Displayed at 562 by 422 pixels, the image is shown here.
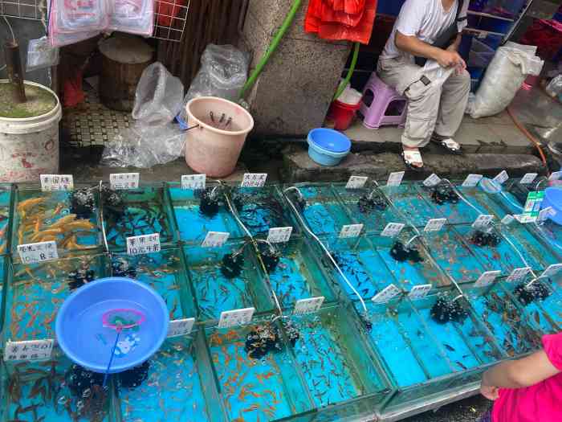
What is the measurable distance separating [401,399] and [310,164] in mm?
2204

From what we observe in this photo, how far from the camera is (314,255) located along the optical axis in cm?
276

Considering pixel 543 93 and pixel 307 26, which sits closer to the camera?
pixel 307 26

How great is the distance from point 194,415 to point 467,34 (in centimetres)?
514

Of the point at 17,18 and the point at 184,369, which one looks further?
the point at 17,18

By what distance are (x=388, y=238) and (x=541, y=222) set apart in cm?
163

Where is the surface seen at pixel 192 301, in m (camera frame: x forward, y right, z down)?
(2.29, -0.48, 0.49)

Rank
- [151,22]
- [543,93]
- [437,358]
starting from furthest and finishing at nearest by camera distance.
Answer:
[543,93] → [151,22] → [437,358]

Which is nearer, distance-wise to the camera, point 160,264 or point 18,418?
point 18,418

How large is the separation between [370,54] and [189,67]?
2137mm

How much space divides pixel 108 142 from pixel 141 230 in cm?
120

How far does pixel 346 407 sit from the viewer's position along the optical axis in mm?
2074

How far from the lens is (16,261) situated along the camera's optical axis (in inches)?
87.1

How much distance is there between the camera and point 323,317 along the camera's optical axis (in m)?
2.56

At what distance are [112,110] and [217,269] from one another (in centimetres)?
217

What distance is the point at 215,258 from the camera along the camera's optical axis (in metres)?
2.71

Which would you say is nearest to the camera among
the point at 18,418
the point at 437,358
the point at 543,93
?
the point at 18,418

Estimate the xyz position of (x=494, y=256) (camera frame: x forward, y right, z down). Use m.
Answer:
(3.43, 1.74, 0.37)

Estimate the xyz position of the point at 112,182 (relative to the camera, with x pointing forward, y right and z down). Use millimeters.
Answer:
(2688, -1077, -185)

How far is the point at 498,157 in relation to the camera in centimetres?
500

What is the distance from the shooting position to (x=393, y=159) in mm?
4324

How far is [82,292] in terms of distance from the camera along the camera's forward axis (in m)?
2.00

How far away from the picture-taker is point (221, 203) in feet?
9.87
